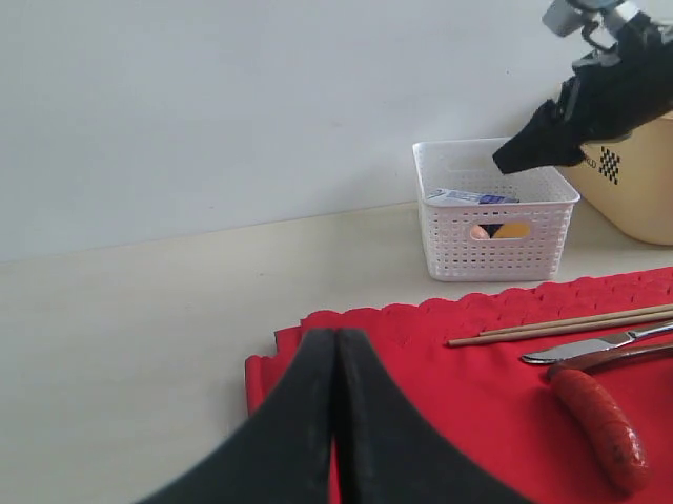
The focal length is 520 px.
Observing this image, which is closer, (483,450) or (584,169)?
(483,450)

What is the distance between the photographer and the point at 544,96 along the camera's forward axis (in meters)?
0.755

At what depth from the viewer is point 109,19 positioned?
22.69 inches

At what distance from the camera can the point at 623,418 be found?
0.331 meters

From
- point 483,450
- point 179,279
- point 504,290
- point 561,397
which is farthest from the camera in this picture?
point 179,279

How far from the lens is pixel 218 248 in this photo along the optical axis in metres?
0.666

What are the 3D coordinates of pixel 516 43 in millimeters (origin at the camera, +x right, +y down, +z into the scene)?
(248, -252, 710)

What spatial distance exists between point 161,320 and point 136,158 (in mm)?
230

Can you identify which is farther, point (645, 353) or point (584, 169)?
point (584, 169)

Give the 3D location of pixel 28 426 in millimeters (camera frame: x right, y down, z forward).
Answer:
(-238, 155, 408)

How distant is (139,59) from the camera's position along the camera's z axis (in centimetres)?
60.1

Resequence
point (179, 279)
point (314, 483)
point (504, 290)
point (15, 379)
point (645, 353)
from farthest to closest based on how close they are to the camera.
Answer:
point (179, 279)
point (504, 290)
point (15, 379)
point (645, 353)
point (314, 483)

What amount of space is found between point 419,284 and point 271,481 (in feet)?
1.666

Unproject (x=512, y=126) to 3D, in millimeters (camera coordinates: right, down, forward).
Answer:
(262, -150, 764)

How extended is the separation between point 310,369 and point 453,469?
1.37 inches

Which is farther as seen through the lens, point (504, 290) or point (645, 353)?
point (504, 290)

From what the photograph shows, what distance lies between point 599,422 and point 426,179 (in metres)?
0.447

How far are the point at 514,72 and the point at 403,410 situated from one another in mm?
732

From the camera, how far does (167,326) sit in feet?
1.694

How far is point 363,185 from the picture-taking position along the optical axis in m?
0.746

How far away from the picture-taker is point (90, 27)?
575mm

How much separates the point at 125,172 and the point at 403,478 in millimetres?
656

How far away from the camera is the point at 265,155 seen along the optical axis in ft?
2.259
